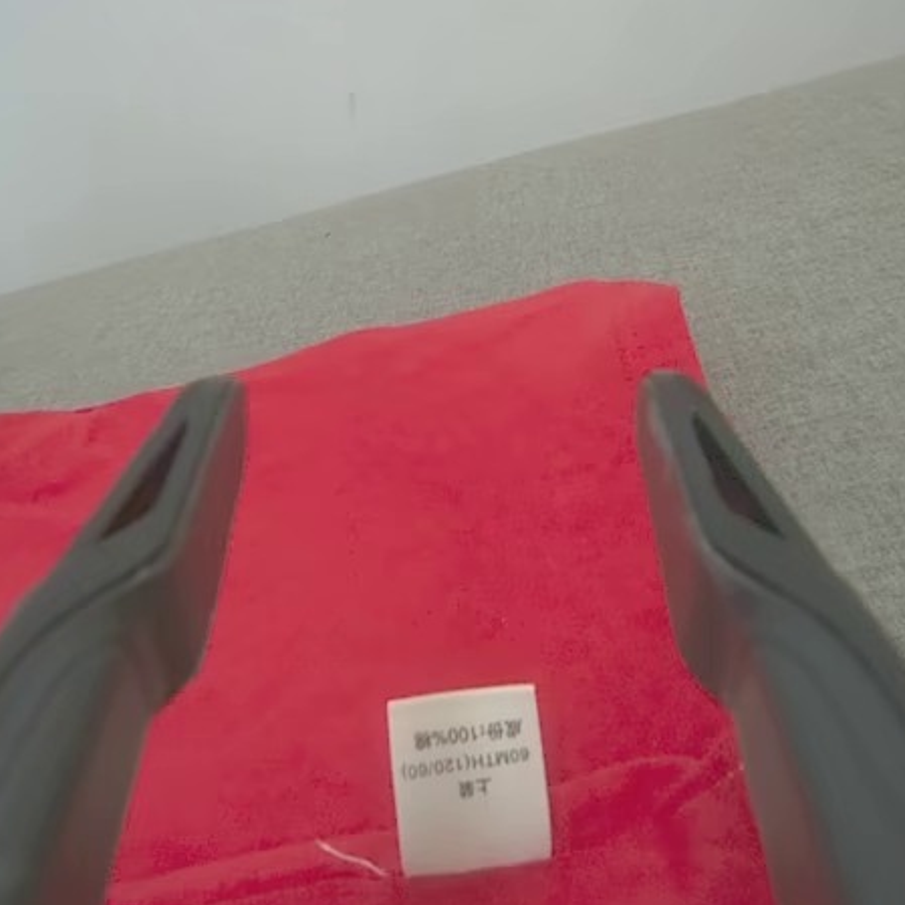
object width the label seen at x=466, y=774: 2.5 centimeters
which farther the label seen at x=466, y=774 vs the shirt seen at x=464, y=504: the shirt
